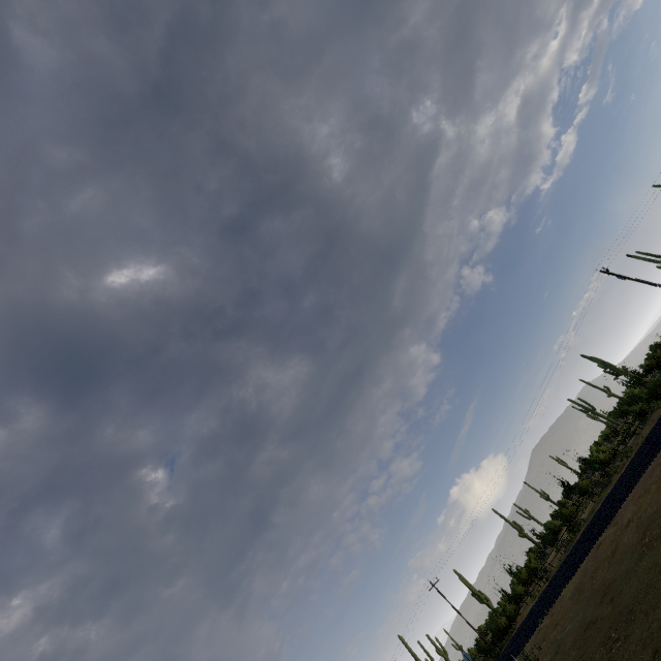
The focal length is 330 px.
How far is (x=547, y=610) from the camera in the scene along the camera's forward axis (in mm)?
21234

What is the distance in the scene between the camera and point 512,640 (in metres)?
28.3

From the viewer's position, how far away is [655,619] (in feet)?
29.4

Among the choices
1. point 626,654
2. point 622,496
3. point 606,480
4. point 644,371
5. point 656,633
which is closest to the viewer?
point 656,633

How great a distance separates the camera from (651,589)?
1016cm

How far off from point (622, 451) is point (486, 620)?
66.8m

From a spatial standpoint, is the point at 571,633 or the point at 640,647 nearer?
the point at 640,647

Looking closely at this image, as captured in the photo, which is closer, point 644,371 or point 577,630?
point 577,630

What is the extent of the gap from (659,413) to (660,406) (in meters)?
0.85

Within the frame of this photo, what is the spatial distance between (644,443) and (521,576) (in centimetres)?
2929

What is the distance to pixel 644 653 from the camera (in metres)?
8.55

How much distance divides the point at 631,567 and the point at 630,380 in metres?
48.9

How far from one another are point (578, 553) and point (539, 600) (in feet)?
26.8

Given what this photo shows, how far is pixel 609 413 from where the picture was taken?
64938mm

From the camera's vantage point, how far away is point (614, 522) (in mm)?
18609

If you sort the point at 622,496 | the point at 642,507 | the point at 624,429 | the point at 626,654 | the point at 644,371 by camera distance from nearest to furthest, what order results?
1. the point at 626,654
2. the point at 642,507
3. the point at 622,496
4. the point at 624,429
5. the point at 644,371

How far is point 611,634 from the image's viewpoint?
430 inches

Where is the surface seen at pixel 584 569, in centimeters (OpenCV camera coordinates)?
(1452, 1369, 1892)

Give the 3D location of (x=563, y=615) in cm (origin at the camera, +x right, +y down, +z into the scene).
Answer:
(1244, 1520, 1766)

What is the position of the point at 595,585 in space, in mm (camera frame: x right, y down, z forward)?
(12443, 11958, 15523)

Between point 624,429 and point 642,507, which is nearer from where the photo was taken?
point 642,507

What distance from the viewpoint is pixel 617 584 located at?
13.1 m

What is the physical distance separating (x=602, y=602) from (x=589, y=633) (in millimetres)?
1324
